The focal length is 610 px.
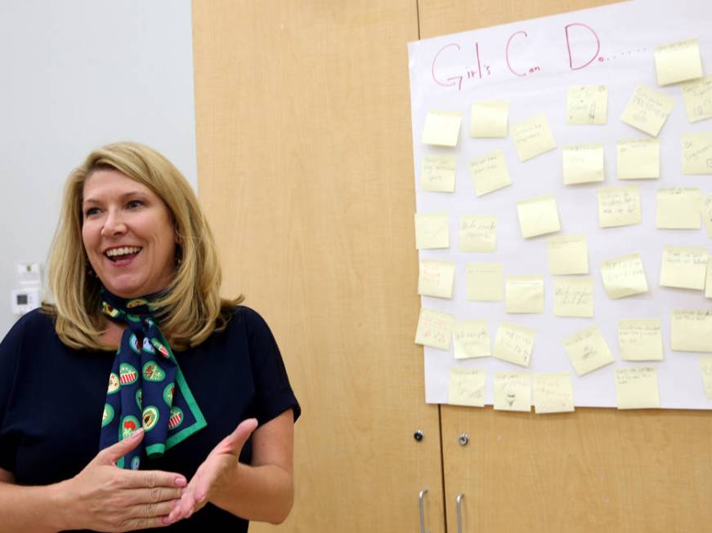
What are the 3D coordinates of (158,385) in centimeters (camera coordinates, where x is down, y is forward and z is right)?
(23, 114, -37)

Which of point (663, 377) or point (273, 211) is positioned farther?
point (273, 211)

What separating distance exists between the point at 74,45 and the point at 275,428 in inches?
67.2

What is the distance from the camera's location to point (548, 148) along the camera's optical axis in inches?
54.8

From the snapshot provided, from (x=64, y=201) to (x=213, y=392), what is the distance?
52 cm

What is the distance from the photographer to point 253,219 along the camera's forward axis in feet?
5.45

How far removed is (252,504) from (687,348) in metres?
0.94

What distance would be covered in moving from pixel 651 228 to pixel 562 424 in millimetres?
474

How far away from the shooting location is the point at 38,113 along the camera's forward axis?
2225mm

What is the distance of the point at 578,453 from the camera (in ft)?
4.48

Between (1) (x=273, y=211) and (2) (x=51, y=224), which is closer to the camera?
(1) (x=273, y=211)

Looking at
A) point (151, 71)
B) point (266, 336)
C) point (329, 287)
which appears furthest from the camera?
point (151, 71)

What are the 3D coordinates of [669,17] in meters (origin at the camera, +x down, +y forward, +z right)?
(-0.53, 1.31, 0.67)

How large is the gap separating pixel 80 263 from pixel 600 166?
1.14m

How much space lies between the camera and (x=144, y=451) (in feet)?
3.62

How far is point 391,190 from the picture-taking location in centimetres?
153

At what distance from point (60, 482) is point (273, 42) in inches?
47.0

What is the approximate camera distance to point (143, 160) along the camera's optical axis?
1201 millimetres

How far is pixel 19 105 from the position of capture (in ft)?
7.41

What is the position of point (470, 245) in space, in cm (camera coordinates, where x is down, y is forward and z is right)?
(-5, 145, 27)

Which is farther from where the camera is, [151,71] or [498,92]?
[151,71]

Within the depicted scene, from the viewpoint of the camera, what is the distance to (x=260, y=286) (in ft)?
5.43

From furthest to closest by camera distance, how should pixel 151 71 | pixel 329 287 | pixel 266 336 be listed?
pixel 151 71, pixel 329 287, pixel 266 336
